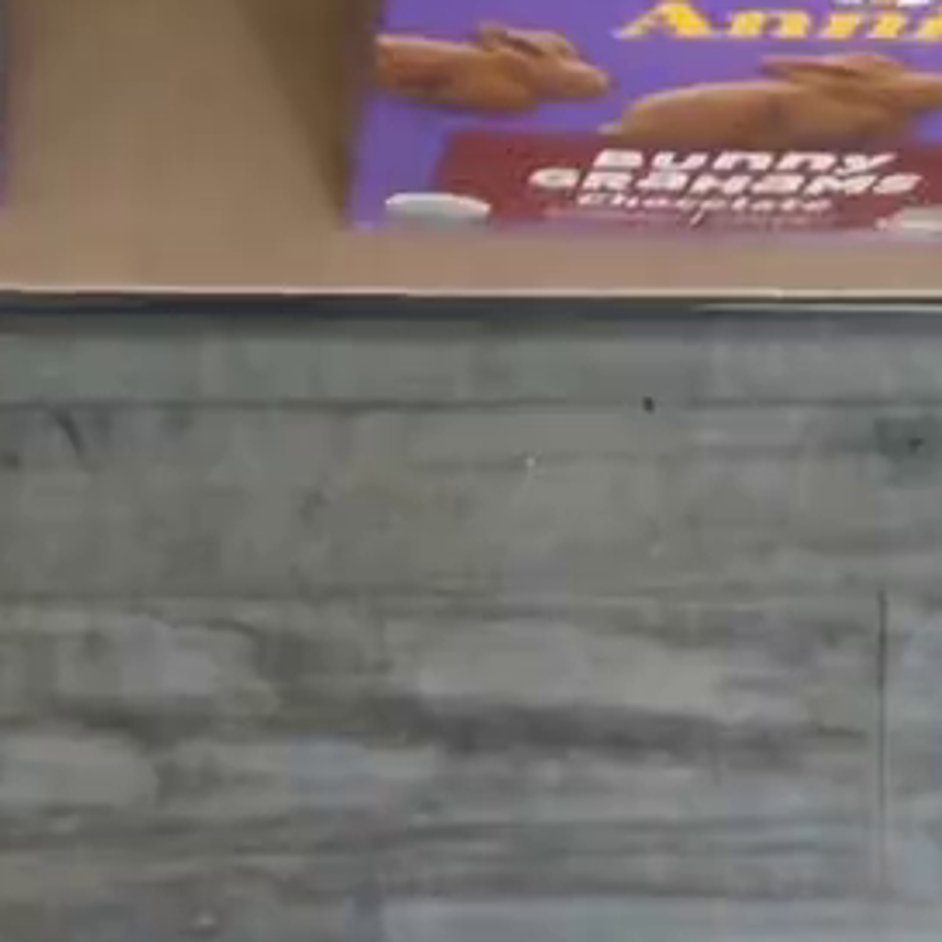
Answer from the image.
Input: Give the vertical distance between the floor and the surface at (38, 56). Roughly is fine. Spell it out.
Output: Seven centimetres.
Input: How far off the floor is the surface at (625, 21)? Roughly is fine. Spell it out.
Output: Twenty-one centimetres.
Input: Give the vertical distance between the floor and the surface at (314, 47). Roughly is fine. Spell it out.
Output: Seven centimetres.
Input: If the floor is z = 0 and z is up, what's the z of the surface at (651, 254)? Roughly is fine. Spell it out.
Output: Seven centimetres.
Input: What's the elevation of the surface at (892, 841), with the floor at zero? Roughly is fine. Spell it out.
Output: Zero centimetres.
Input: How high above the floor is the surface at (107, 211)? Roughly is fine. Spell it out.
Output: Seven centimetres.
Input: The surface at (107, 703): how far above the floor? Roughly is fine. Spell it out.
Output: Zero centimetres.
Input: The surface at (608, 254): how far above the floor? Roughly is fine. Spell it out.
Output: Seven centimetres.
